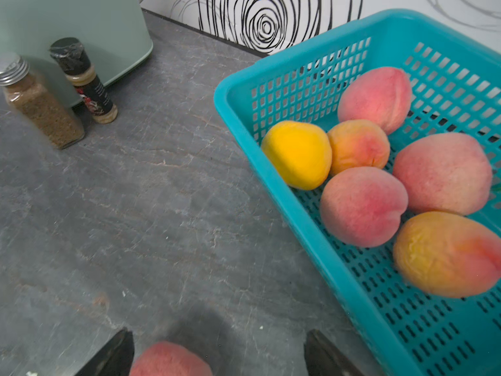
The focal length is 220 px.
which closer to hand, the dark label @ (94, 95) or the turquoise basket @ (441, 344):
turquoise basket
